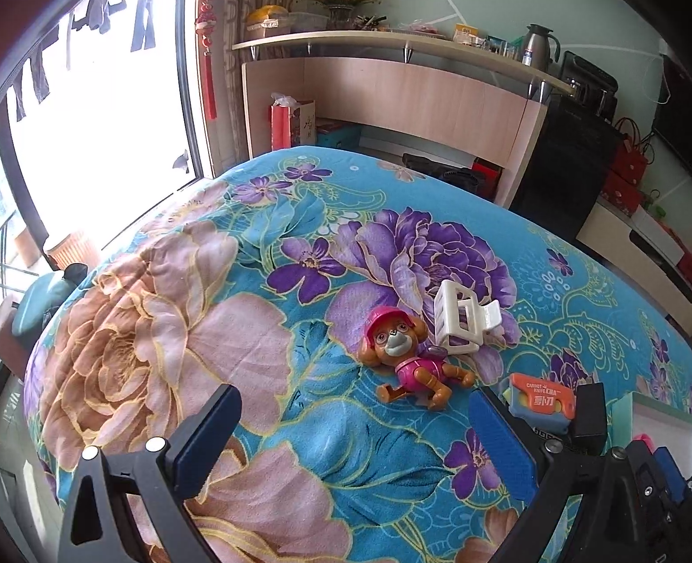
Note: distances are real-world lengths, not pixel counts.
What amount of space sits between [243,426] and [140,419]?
3.29 inches

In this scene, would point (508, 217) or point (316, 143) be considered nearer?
point (508, 217)

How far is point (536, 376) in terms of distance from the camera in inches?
7.03

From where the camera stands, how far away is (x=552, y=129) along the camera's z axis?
2.418 ft

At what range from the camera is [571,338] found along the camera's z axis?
204mm

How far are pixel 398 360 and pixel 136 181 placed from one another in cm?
172.5

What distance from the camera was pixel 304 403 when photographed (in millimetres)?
159

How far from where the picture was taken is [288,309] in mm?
209

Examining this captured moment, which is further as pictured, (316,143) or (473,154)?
(316,143)

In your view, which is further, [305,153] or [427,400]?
[305,153]

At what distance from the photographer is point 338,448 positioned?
0.459 ft

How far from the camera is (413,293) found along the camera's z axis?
22.8 centimetres

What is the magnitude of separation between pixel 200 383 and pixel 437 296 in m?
0.191

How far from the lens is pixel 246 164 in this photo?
1.306 ft

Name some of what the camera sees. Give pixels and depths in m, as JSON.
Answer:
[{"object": "orange box cutter", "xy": [543, 395], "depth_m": 0.148}]

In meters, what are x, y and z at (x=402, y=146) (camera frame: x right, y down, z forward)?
(0.332, -0.813, 1.471)

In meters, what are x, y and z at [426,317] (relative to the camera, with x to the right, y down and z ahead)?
(0.065, 0.029, 0.213)

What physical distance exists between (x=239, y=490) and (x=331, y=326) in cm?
13.4
